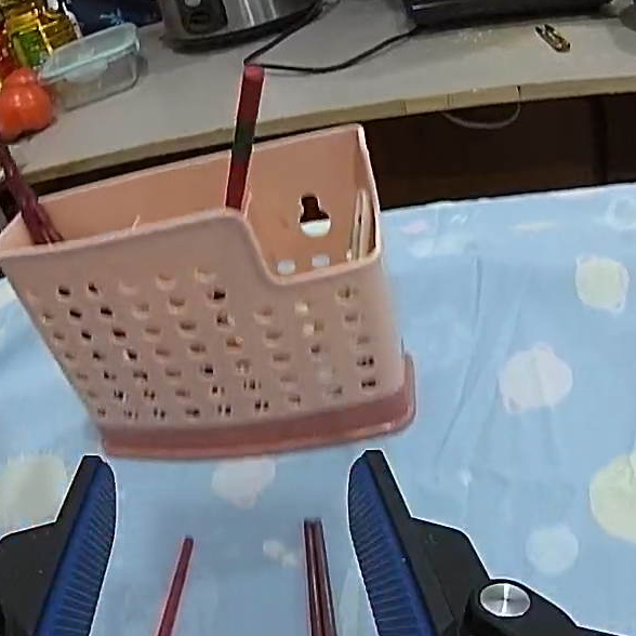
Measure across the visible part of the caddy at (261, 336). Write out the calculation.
Real span ≈ 16.9 cm
Edge pixels: (161, 168), (326, 444)
Span in pixels = √((326 - 161)² + (444 - 168)²) = 322 px
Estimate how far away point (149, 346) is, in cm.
32.9
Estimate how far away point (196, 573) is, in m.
0.309
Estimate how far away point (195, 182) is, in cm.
33.9
